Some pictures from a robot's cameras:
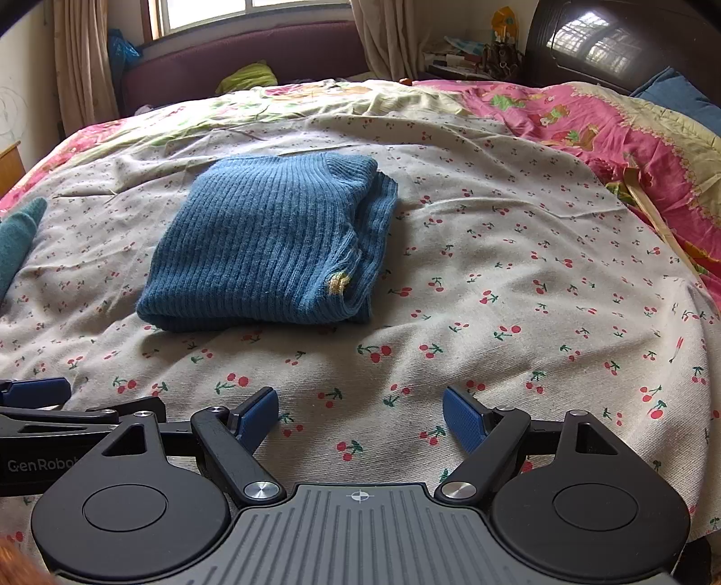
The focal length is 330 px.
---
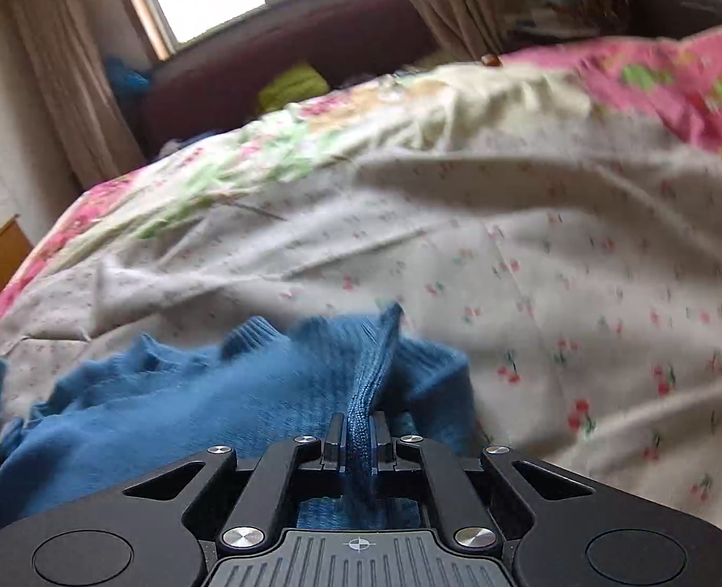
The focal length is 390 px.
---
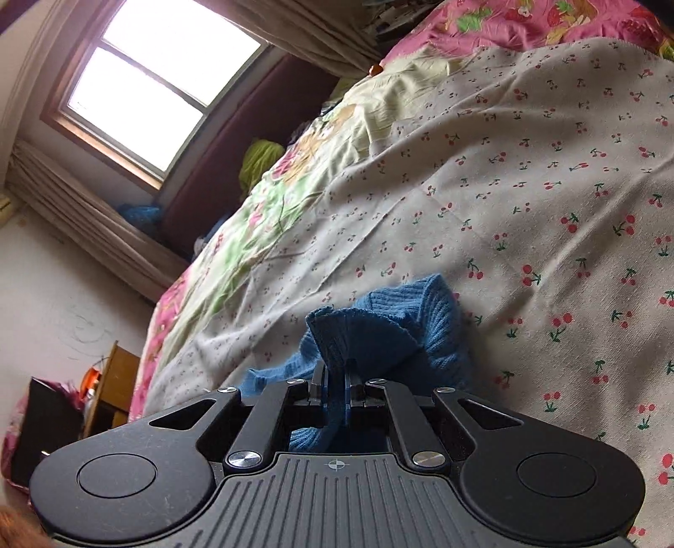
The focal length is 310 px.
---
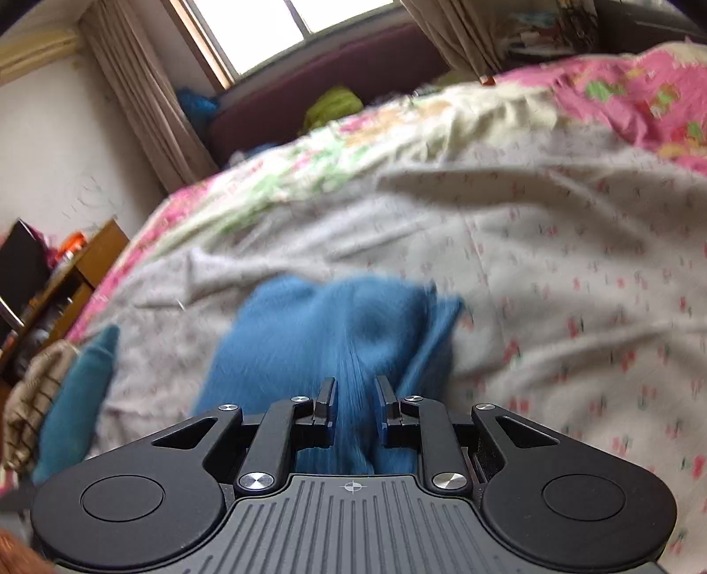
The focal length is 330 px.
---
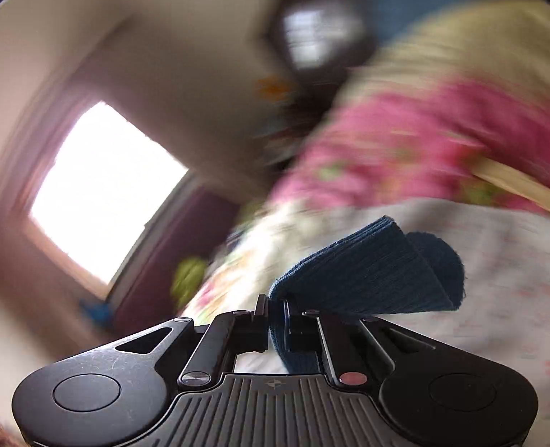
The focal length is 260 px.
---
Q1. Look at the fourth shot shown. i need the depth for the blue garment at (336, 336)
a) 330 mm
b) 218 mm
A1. b

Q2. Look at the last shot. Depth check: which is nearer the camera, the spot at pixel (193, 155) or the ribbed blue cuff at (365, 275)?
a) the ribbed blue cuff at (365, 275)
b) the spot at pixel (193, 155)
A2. a

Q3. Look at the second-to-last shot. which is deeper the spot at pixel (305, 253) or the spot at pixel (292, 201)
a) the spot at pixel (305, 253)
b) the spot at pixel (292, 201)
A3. b

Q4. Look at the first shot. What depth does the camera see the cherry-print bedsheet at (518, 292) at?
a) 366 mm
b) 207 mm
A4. b

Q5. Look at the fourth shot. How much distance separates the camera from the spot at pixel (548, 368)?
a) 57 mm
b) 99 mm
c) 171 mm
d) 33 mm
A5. c

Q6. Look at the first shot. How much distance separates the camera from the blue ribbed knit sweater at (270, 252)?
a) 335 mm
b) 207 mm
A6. b

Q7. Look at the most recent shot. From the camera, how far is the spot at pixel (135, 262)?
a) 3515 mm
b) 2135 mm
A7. b

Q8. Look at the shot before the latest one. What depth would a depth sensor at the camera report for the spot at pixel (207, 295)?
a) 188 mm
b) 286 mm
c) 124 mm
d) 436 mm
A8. d

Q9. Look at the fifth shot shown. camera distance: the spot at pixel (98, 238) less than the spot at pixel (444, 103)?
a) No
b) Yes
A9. a

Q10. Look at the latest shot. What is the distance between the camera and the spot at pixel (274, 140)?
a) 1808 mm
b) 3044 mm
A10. a

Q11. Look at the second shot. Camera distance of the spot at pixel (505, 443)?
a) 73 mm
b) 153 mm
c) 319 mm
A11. b

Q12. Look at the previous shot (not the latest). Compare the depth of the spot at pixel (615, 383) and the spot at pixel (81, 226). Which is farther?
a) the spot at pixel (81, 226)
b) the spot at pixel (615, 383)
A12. a

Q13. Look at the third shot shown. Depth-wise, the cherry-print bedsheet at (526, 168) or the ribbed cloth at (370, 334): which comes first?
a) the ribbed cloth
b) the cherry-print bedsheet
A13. a

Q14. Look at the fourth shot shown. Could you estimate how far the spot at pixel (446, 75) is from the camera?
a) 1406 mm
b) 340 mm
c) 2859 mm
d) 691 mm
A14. a

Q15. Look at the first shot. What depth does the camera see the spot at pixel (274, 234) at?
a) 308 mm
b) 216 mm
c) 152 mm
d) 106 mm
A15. b

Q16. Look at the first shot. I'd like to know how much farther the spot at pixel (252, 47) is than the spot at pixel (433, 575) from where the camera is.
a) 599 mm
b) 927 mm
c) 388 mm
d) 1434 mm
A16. d

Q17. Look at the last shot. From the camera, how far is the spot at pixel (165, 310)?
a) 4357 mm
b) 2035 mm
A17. b

